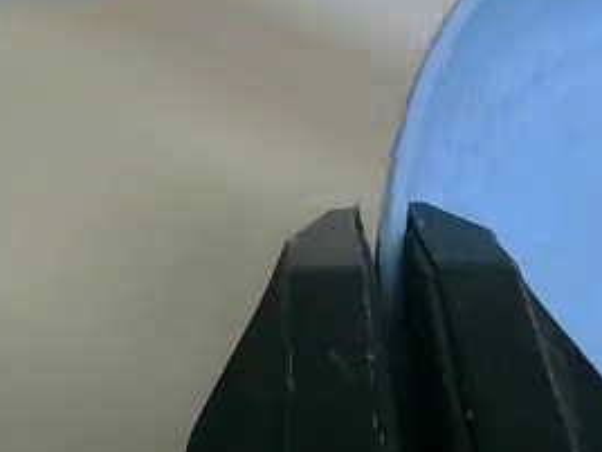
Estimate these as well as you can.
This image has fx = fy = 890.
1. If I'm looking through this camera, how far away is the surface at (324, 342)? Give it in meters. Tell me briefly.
Maybe 0.072 metres.
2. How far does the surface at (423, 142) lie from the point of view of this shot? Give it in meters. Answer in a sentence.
The surface at (423, 142) sits about 0.107 metres away.
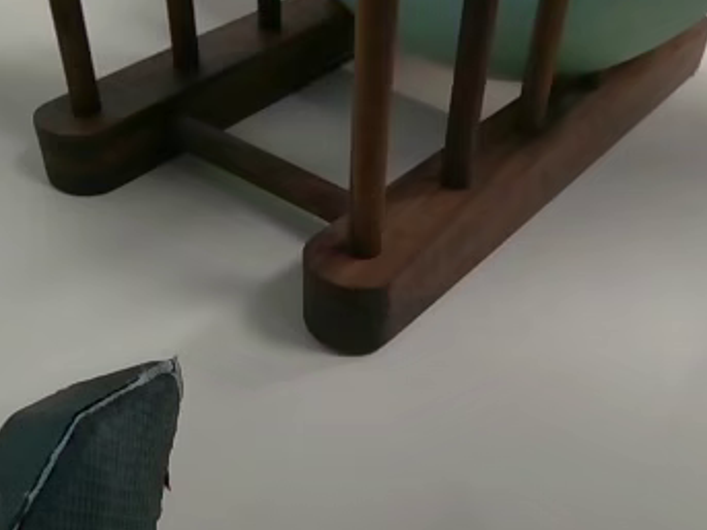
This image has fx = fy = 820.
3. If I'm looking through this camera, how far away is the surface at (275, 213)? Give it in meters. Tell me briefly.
Maybe 0.228 metres.
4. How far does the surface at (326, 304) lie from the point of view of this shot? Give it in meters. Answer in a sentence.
The surface at (326, 304) sits about 0.181 metres away.
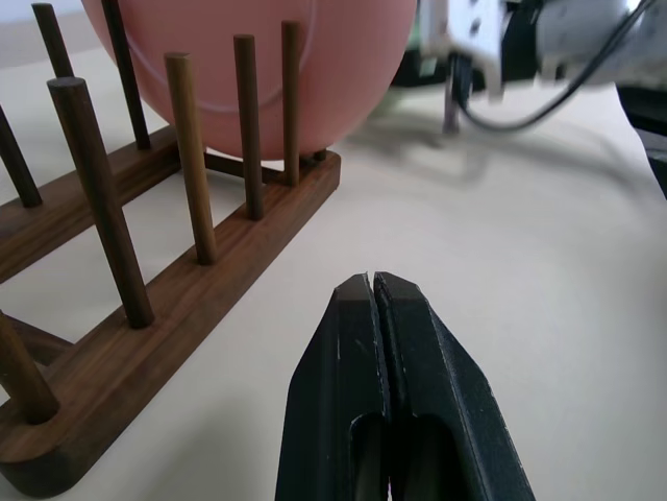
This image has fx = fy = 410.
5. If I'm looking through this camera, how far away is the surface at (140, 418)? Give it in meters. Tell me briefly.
Maybe 0.133 metres.
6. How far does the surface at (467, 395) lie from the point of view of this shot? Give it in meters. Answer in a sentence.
The surface at (467, 395) sits about 0.063 metres away.
